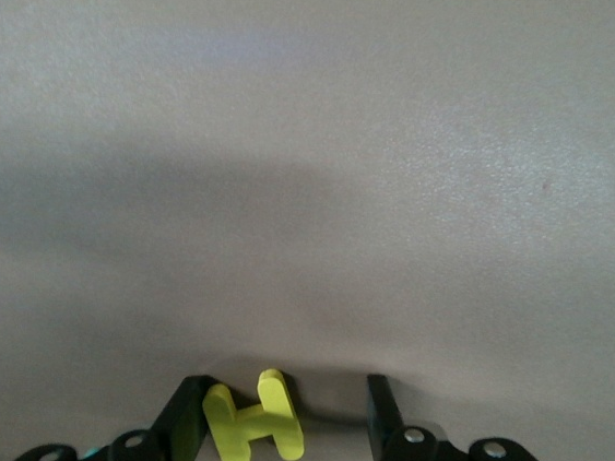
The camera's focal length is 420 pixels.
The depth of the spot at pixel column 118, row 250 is 15 centimetres.
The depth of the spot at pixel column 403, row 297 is 15 centimetres.
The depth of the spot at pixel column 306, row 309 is 15 centimetres.
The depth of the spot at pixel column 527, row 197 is 14 centimetres.
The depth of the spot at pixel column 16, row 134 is 14 centimetres.
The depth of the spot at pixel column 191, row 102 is 14 centimetres.
